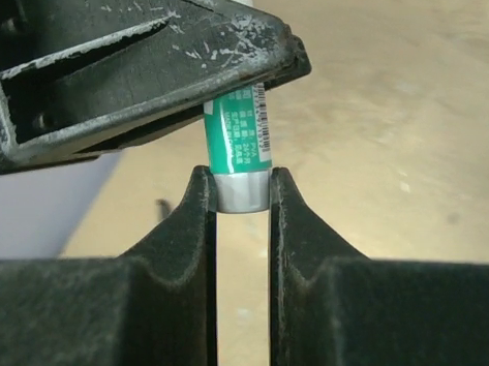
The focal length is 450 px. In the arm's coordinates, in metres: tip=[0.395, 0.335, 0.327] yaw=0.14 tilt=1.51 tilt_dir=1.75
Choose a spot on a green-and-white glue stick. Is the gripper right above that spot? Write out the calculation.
Green-and-white glue stick: at (237, 127)
Spot straight below the gripper: (244, 208)
Offset right in the image ≈ 0.018 m
Offset up in the image ≈ 0.007 m
Image right, in the arm's axes = (cos(yaw), sin(yaw)) = (cos(0.14), sin(0.14)) = (0.990, 0.140)
Image up, in the arm's axes = (-sin(yaw), cos(yaw)) = (-0.140, 0.990)
Move = offset right × image right + offset up × image up = 0.018 × (0.990, 0.140) + 0.007 × (-0.140, 0.990) = (0.017, 0.009) m
New position = tip + move = (0.395, 0.335) + (0.017, 0.009) = (0.412, 0.344) m
Distance to move = √(0.017² + 0.009²) = 0.019 m
Lined up (within 0.02 m)? 0.019 < 0.02, so yes
